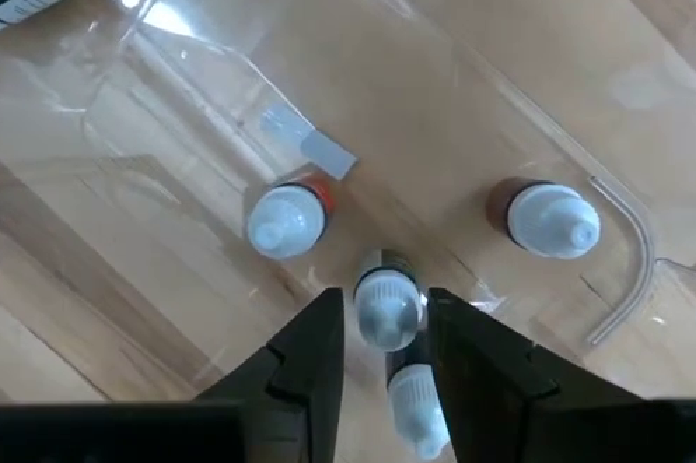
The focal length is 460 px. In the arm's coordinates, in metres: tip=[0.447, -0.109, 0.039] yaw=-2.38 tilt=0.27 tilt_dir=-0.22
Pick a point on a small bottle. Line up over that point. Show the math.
Small bottle: at (293, 210)
Where the gripper would land: (389, 304)
Gap right in the picture ≈ -0.022 m
Gap up in the picture ≈ 0.023 m
Picture right, in the arm's axes = (cos(yaw), sin(yaw)) = (cos(-2.38), sin(-2.38)) = (-0.724, -0.690)
Picture up, in the arm's axes = (-sin(yaw), cos(yaw)) = (0.690, -0.724)
Move = gap right · picture right + gap up · picture up = -0.022 · (-0.724, -0.690) + 0.023 · (0.690, -0.724) = (0.032, -0.001) m
Target = tip + move = (0.447, -0.109) + (0.032, -0.001) = (0.479, -0.110) m
Distance to move = √(0.032² + (-0.001)²) = 0.032 m
Lined up already (within 0.02 m)? 0.032 ≥ 0.02, so no
